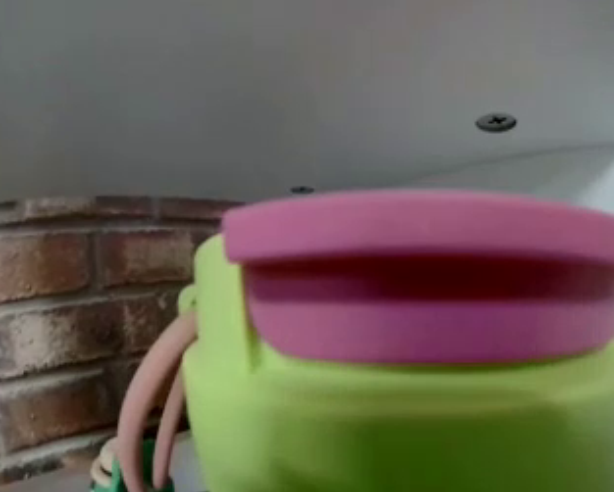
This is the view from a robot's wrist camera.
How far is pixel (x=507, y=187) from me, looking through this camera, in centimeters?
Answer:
12.9
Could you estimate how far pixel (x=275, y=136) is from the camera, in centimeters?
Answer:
15.2
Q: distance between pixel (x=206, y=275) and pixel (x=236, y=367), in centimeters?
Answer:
1.9
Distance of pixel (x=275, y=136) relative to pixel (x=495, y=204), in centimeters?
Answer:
12.7
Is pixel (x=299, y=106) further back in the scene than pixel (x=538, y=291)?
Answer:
yes
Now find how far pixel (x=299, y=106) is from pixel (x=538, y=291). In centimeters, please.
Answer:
11.8
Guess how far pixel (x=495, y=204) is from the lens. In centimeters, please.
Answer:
4.2
